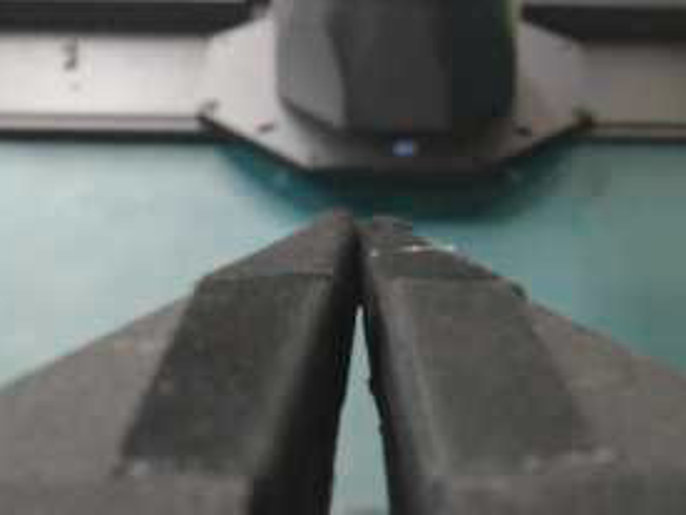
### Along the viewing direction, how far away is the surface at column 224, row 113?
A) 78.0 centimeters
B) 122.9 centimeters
A

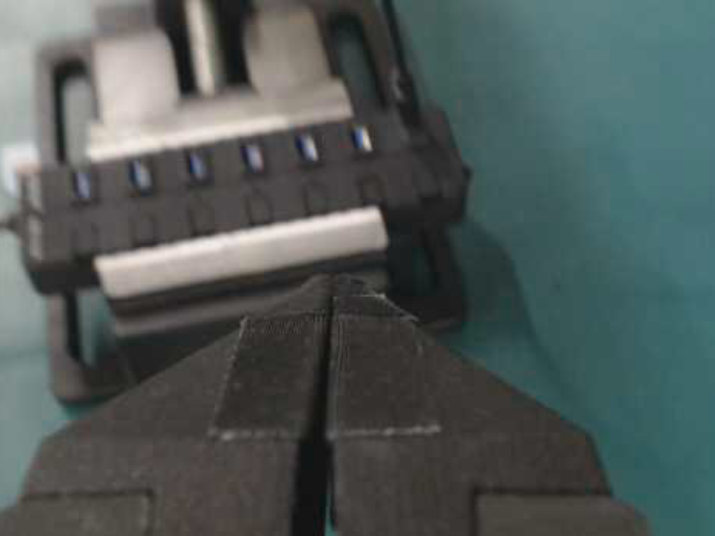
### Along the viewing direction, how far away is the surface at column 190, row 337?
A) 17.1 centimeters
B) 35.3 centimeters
B

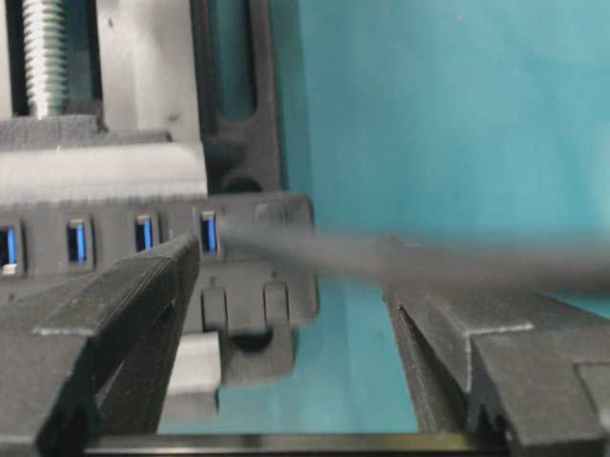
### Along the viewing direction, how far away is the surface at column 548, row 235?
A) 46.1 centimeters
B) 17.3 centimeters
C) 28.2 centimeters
C

